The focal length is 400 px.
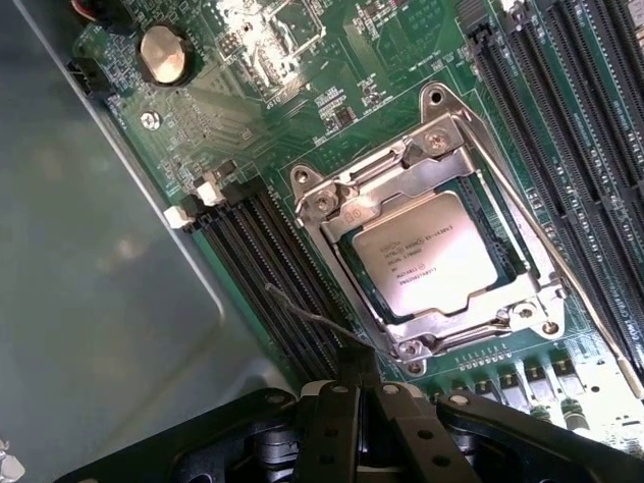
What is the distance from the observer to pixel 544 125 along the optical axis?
124 mm

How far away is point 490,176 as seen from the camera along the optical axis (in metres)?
0.133

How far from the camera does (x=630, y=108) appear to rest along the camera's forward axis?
0.380 ft

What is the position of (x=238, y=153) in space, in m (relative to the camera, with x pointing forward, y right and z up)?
(0.161, -0.033, 0.035)

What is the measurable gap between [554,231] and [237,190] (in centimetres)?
11.0

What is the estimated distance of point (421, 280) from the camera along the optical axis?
14.8cm

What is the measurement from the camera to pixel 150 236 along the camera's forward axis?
0.549 ft

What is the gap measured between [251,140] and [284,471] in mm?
115

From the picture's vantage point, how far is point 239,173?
0.164 m

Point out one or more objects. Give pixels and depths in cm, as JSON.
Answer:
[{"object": "grey case wall", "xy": [98, 305], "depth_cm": 13.6}, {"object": "coin battery", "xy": [162, 54], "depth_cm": 15.1}, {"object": "cpu cover", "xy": [337, 202], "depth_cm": 15.0}]

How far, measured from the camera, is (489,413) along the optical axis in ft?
0.313

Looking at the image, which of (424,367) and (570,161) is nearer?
(570,161)

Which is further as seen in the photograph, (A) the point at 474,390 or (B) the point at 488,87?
(A) the point at 474,390

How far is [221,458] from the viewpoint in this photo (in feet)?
0.286

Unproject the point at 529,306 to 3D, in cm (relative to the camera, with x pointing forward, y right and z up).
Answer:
(14.1, 7.3, -2.3)

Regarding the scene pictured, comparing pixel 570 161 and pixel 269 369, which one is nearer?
pixel 570 161

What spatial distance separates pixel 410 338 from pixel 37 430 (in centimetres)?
12.5

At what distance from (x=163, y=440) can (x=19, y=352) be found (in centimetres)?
5.9
